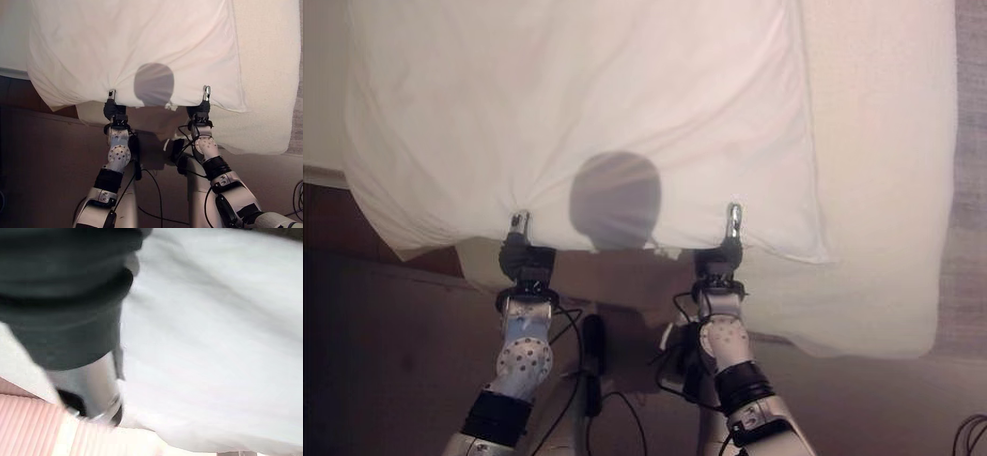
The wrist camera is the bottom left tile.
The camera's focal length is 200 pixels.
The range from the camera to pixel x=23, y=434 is 1530 millimeters.
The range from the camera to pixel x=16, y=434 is 1524 millimeters.
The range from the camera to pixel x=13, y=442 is 1499 millimeters.
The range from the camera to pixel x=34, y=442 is 1515 millimeters.
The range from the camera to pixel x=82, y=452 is 1522 millimeters.
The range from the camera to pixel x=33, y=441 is 1520 millimeters.
